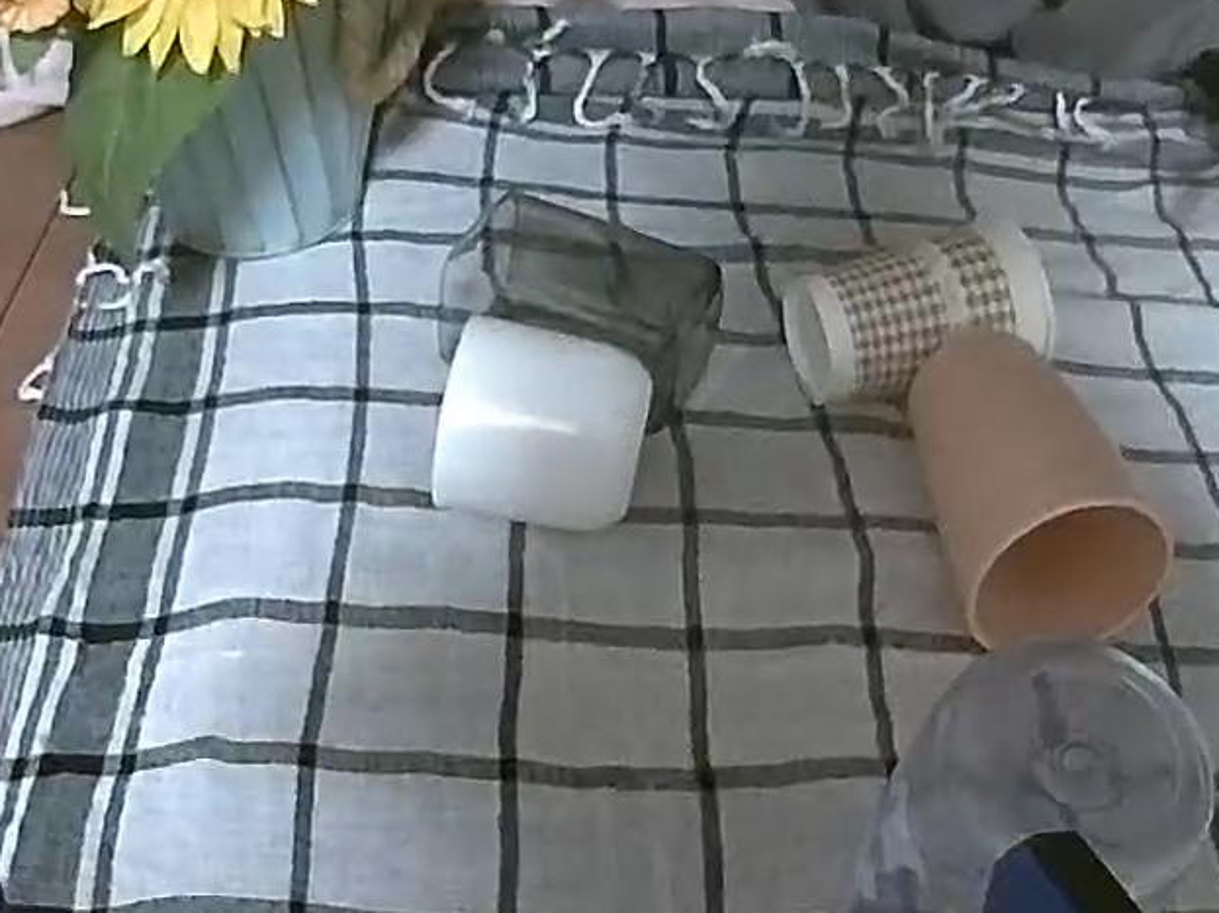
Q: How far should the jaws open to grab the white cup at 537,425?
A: 64 mm.
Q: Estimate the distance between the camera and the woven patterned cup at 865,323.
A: 428 mm.
